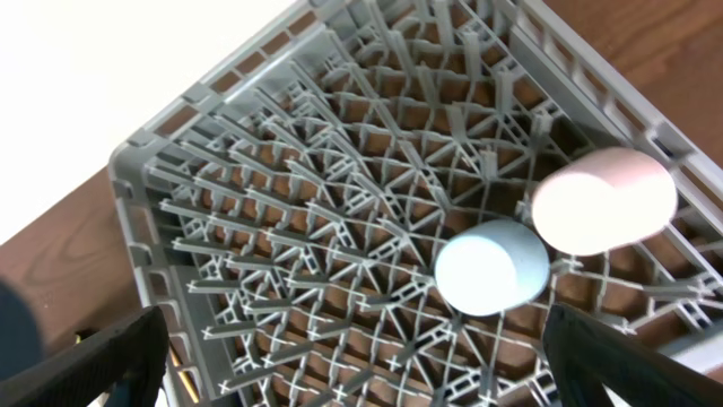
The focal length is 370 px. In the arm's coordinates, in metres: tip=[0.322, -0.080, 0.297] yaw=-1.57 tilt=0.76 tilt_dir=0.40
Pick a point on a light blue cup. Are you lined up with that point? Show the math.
Light blue cup: at (493, 260)
Spot straight below the gripper: (462, 309)
Error right in the picture ≈ 0.033 m
Error up in the picture ≈ 0.036 m
Picture right, in the arm's axes = (cos(yaw), sin(yaw)) = (cos(-1.57), sin(-1.57)) = (0.001, -1.000)
Picture up, in the arm's axes = (-sin(yaw), cos(yaw)) = (1.000, 0.001)
Move = error right · picture right + error up · picture up = 0.033 · (0.001, -1.000) + 0.036 · (1.000, 0.001) = (0.036, -0.033) m
New position = tip + move = (0.322, -0.080) + (0.036, -0.033) = (0.358, -0.113) m
Distance to move = √(0.036² + (-0.033)²) = 0.049 m
Lined up (within 0.02 m)? 0.049 ≥ 0.02, so no
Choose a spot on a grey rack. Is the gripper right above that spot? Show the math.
Grey rack: at (375, 130)
Spot straight below the gripper: (462, 309)
Error right in the picture ≈ -0.086 m
Error up in the picture ≈ 0.203 m
Picture right, in the arm's axes = (cos(yaw), sin(yaw)) = (cos(-1.57), sin(-1.57)) = (0.001, -1.000)
Picture up, in the arm's axes = (-sin(yaw), cos(yaw)) = (1.000, 0.001)
Move = error right · picture right + error up · picture up = -0.086 · (0.001, -1.000) + 0.203 · (1.000, 0.001) = (0.203, 0.086) m
New position = tip + move = (0.322, -0.080) + (0.203, 0.086) = (0.525, 0.006) m
Distance to move = √(0.203² + 0.086²) = 0.220 m
Lined up (within 0.02 m)? 0.220 ≥ 0.02, so no
